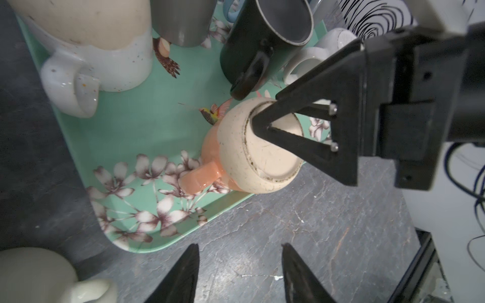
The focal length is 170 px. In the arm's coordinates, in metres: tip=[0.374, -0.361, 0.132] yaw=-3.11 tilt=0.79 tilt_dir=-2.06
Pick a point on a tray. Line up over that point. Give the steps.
Tray: at (118, 136)
Going straight down, the gripper lands at: (195, 222)
Gap right in the picture: about -0.082 m
Gap up in the picture: about 0.085 m
Picture right, in the arm's axes = (cos(yaw), sin(yaw)) = (cos(-3.11), sin(-3.11)) = (-1.000, -0.032)
Picture up, in the arm's axes = (-sin(yaw), cos(yaw)) = (0.032, -1.000)
Move = gap right * picture right + gap up * picture up = -0.082 * (-1.000, -0.032) + 0.085 * (0.032, -1.000) = (0.085, -0.082) m
Target = tip + move = (0.374, -0.361) + (0.085, -0.082) = (0.459, -0.443) m
Length of the move = sqrt(0.085^2 + (-0.082)^2) = 0.118 m
Lined up already (within 0.02 m)? 0.118 >= 0.02, so no
